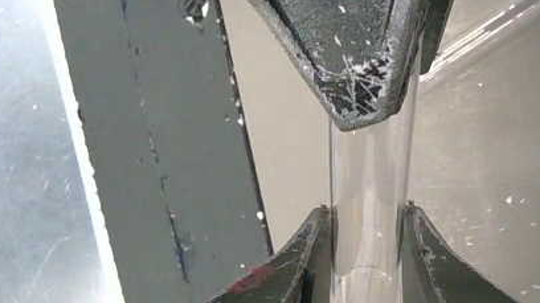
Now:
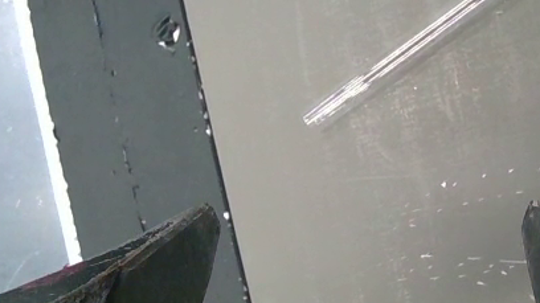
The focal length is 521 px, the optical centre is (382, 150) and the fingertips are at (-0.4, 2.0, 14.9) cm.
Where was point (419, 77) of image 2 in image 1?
[486, 72]
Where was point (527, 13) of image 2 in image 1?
out of view
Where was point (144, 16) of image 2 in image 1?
out of view
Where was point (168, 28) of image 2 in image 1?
[196, 1]
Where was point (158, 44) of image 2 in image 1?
[185, 19]
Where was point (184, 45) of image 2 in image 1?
[214, 22]
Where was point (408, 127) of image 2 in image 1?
[469, 130]
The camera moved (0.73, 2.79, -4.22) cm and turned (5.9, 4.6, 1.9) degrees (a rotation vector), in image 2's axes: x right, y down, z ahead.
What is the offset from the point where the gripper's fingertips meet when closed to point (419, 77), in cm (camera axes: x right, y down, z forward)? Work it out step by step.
Match in image 1: (486, 72)
Lens distortion: small
With the camera's turn undone = (486, 72) rotated by (-5.9, -4.6, -1.9) degrees = (441, 124)
Disparity in y = 124 − 77 = 47 px
Pixels from centre = 124 − 150 = -26 px
Depth = (focal length × move down − pixels from centre × move ahead) / disparity = (521 × 2.79 − (-26) × (-4.22)) / 47 = (1453.59 − 109.72) / 47 = 1343.87 / 47 = 28.6 cm
Right of the camera = (x − centre x) × depth / focal length = (419 − 382) × 28.6 / 521 = 2.0 cm
Down from the camera = (y − centre y) × depth / focal length = (77 − 150) × 28.6 / 521 = -4.0 cm
From the fingertips = (right, down, depth) − fingertips = (2.0, -4.0, 28.6) − (-0.4, 2.0, 14.9) = (2.4, -6.0, 13.7) cm
Between the fingers? no
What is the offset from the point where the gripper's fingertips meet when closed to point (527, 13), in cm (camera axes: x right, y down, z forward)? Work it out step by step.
Match in image 1: out of view, so can't triangulate
Estimated depth ≈ 26.8 cm
Right of the camera = (x − centre x) × depth / focal length = (527 − 382) × 26.8 / 521 = 7.5 cm
Down from the camera = (y − centre y) × depth / focal length = (13 − 150) × 26.8 / 521 = -7.0 cm
From the fingertips = (right, down, depth) − fingertips = (7.5, -7.0, 26.8) − (-0.4, 2.0, 14.9) = (7.9, -9.0, 11.9) cm
Between the fingers? no
